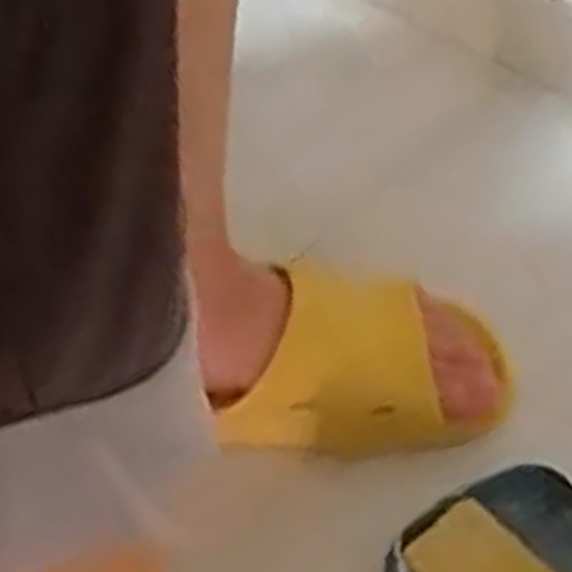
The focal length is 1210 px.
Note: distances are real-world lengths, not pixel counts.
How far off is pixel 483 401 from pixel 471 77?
318 millimetres

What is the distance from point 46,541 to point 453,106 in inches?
24.62

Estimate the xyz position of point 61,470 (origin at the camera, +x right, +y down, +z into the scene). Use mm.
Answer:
(-53, 43, 287)

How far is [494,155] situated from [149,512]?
580 millimetres

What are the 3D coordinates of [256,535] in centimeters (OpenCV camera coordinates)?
(-1.4, 12.2, 59.9)

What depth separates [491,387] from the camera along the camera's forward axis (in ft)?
2.079

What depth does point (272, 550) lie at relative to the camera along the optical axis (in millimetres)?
594

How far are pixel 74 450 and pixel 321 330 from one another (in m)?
0.366

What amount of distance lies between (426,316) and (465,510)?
137 mm

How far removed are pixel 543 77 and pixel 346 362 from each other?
324 mm

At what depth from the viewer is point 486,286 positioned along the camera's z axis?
2.577 ft

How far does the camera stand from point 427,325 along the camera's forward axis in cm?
65.7

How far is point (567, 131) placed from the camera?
2.718 feet

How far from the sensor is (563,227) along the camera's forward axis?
79.6cm

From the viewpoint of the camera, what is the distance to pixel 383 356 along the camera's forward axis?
2.100 feet

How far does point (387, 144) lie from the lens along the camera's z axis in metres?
0.856

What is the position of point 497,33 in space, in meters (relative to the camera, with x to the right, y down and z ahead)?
(0.155, -0.184, 0.869)

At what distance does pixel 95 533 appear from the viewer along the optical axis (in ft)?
0.949
